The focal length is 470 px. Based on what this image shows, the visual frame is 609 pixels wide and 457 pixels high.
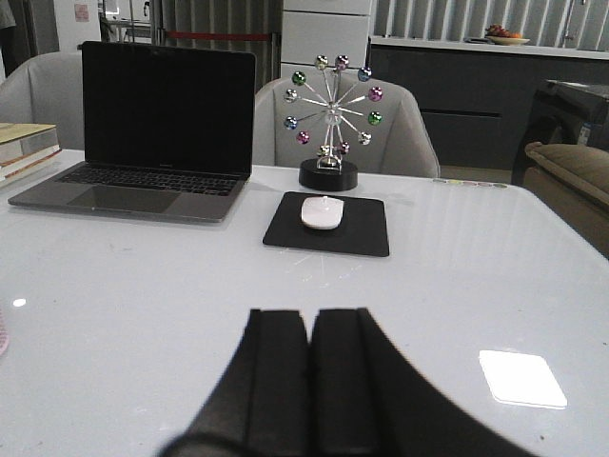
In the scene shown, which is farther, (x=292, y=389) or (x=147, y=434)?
(x=147, y=434)

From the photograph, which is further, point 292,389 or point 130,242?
point 130,242

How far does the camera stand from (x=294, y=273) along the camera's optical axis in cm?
53.1

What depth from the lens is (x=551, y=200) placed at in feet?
4.735

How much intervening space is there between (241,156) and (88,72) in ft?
0.957

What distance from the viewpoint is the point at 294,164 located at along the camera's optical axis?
1.038 meters

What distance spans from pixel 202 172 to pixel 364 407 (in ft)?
2.509

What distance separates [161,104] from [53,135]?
0.194 meters

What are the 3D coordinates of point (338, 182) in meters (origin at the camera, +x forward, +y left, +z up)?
(0.794, -0.063, 0.060)

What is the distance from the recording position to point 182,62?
78.3 centimetres

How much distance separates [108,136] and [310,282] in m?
0.514

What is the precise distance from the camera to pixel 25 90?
114.7 cm

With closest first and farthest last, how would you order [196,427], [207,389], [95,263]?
1. [196,427]
2. [207,389]
3. [95,263]

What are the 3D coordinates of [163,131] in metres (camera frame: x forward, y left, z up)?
(0.817, 0.240, 0.149)

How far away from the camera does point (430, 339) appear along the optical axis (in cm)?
43.4

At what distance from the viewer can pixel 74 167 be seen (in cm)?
80.6

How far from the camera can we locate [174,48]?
781 mm

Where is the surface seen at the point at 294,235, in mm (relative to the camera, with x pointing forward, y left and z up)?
(620, 9, -24)

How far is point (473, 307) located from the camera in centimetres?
48.7

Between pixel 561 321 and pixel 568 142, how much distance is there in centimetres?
149.6

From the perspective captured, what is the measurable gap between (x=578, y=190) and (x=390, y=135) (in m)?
0.674

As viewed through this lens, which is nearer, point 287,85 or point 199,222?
point 199,222

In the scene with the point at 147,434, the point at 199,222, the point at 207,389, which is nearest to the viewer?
the point at 147,434
